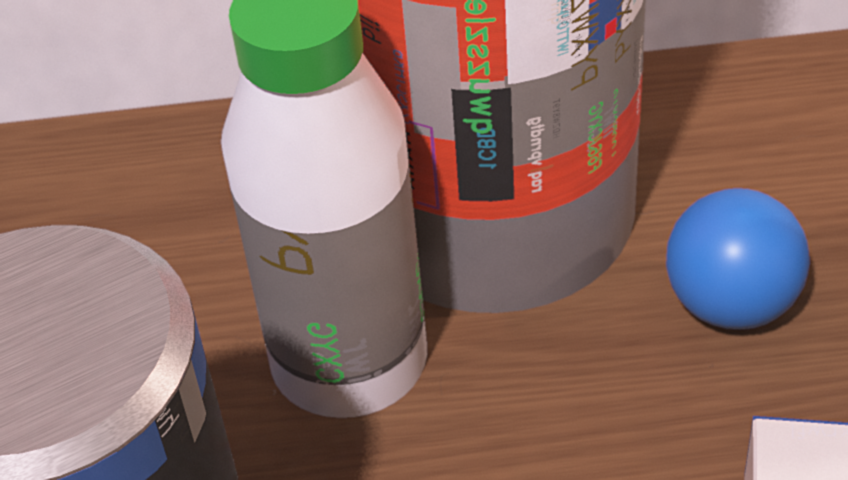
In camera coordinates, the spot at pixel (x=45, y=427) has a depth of 11 inches.
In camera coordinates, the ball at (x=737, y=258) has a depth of 17 inches.
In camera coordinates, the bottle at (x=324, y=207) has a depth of 15 inches.
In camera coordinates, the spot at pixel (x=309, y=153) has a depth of 15 inches.
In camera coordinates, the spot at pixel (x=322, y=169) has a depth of 15 inches.
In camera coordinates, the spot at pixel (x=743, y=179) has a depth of 19 inches.
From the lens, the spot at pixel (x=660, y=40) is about 25 inches away.
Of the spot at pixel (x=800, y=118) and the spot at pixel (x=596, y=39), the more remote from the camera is the spot at pixel (x=800, y=118).
